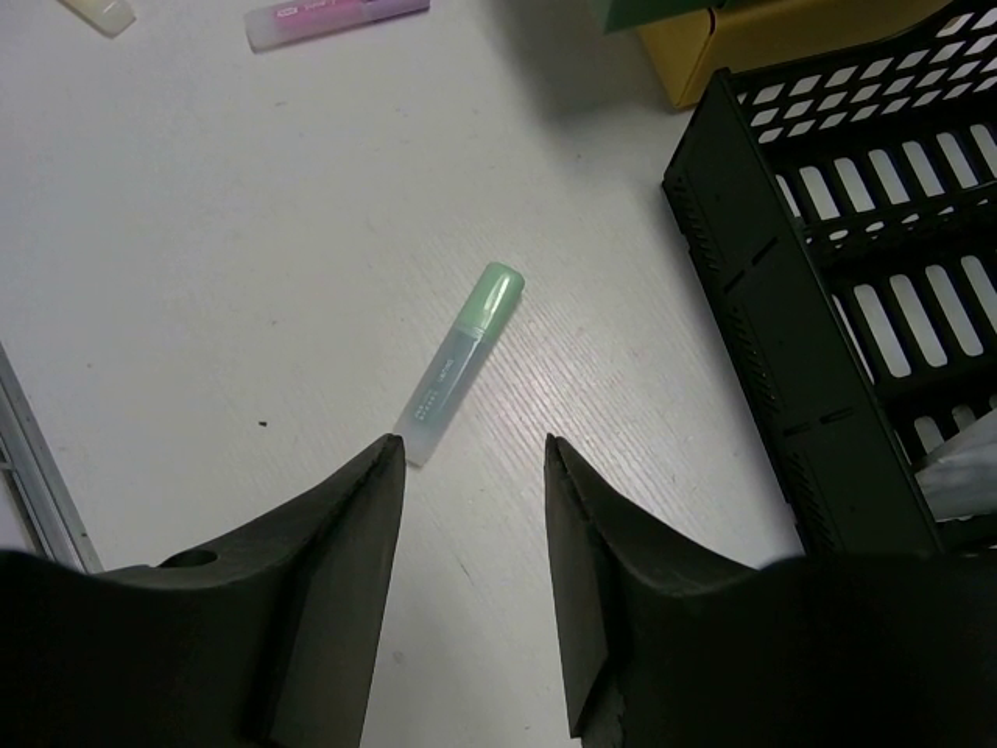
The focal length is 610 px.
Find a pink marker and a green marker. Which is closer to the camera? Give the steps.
Pink marker: at (288, 22), depth ≈ 38.3 cm
Green marker: at (489, 304), depth ≈ 33.4 cm
Comparison: 33.4 < 38.3
Closer: green marker
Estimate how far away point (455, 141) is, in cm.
37.6
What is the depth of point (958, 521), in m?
0.319
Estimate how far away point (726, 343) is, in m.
0.347
